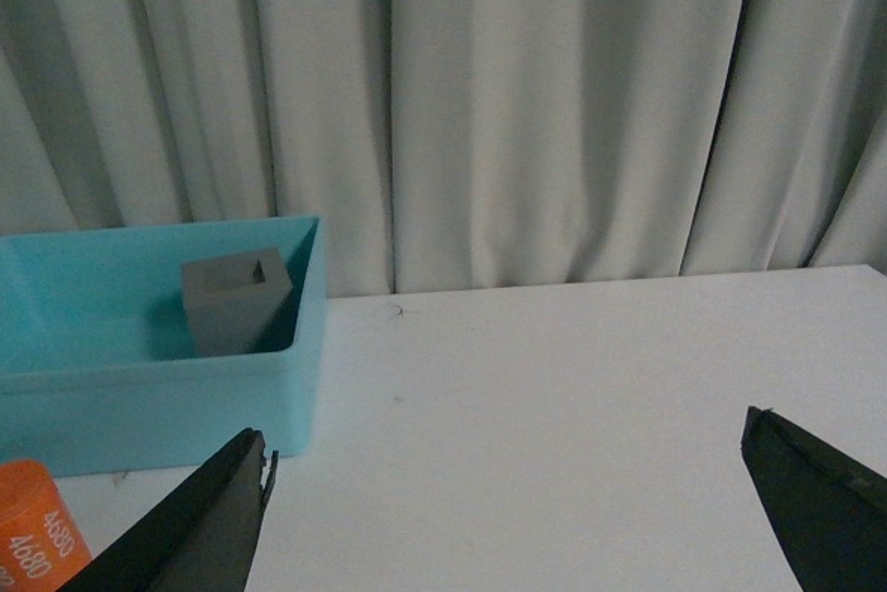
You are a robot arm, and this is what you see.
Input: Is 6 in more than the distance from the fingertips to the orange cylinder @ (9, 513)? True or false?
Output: False.
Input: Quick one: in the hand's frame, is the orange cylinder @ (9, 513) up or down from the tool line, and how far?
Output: Down by 7.3 in.
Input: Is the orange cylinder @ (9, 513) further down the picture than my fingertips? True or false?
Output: True.
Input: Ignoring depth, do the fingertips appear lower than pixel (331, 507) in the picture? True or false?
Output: False.
